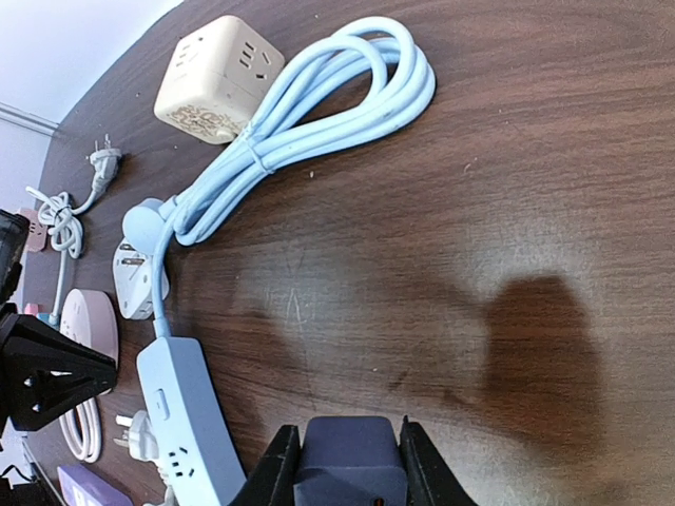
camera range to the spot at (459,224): 14.2 centimetres
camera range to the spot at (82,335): 24.9 centimetres
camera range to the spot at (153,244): 21.4 centimetres
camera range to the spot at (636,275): 10.3 centimetres
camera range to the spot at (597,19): 11.8 centimetres
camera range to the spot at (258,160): 17.3 centimetres
